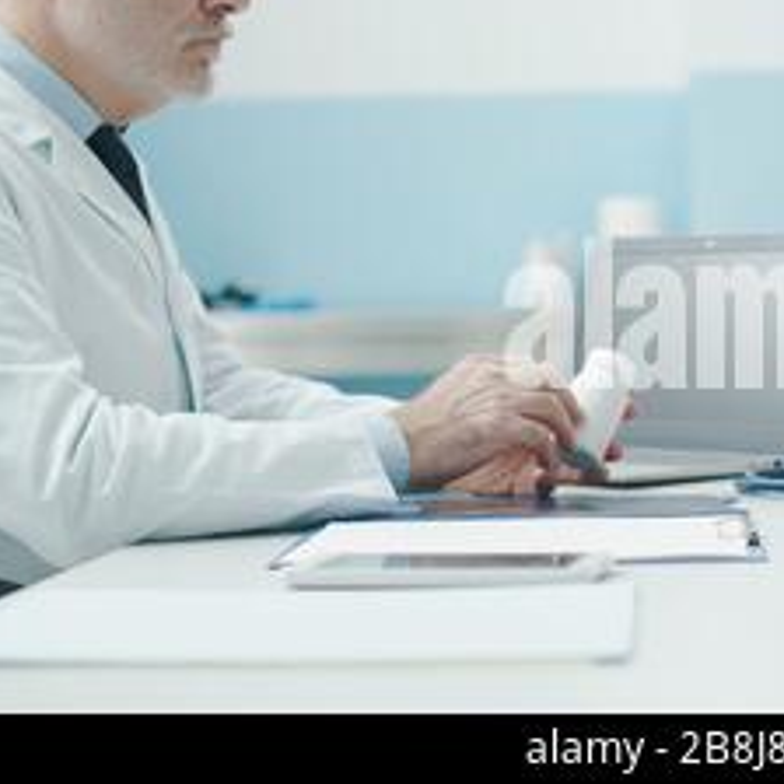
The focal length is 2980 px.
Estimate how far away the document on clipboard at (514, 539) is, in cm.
191.3
